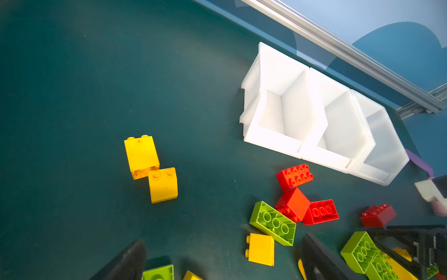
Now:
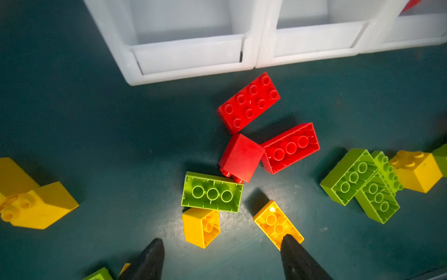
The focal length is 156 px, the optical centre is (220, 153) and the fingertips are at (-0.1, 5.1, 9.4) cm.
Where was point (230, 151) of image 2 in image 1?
[290, 196]
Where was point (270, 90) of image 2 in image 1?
[309, 173]
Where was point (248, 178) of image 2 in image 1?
[301, 219]
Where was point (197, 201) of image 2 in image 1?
[265, 224]
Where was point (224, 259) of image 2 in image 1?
out of view
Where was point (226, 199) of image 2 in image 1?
[284, 231]
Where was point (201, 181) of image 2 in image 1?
[268, 210]
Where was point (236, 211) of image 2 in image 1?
[291, 244]
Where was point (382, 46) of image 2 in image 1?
[359, 173]
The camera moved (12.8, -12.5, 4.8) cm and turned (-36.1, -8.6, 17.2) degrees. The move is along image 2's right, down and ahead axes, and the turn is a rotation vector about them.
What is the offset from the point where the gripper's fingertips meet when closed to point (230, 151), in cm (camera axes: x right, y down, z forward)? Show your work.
In image 1: (290, 196)
Lens distortion: small
Without the rotation = (290, 196) rotated by (36.1, 8.6, -17.2) degrees = (323, 63)
Parallax in x = 323 - 230 = 93 px
Pixels from centre = 323 - 220 = 103 px
Depth = (focal length * move right - pixels from centre * move ahead) / parallax = (156 * 12.8 - 103 * 4.8) / 93 = (1996.8 - 494.4) / 93 = 1502.4 / 93 = 16.2 cm
Right of the camera = (x - centre x) * depth / focal length = (230 - 220) * 16.2 / 156 = 1.0 cm
Down from the camera = (y - centre y) * depth / focal length = (151 - 153) * 16.2 / 156 = -0.2 cm
Offset = (right, down, depth) - fingertips = (1.0, -0.2, 16.2) - (-0.1, 5.1, 9.4) = (1.1, -5.3, 6.8) cm
If I closed now, would that point be between the fingertips? no
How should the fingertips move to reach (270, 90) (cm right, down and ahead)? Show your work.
In image 1: (309, 173)
Lens distortion: small
Without the rotation = (309, 173) rotated by (36.1, 8.6, -17.2) degrees = (352, 20)
Parallax in x = 352 - 270 = 82 px
Pixels from centre = 352 - 220 = 132 px
Depth = (focal length * move right - pixels from centre * move ahead) / parallax = (156 * 12.8 - 132 * 4.8) / 82 = (1996.8 - 633.6) / 82 = 1363.2 / 82 = 16.6 cm
Right of the camera: about 5.4 cm
Down from the camera: about -6.2 cm
Offset = (right, down, depth) - fingertips = (5.4, -6.2, 16.6) - (-0.1, 5.1, 9.4) = (5.5, -11.3, 7.2) cm
If I closed now, would that point be between the fingertips? no
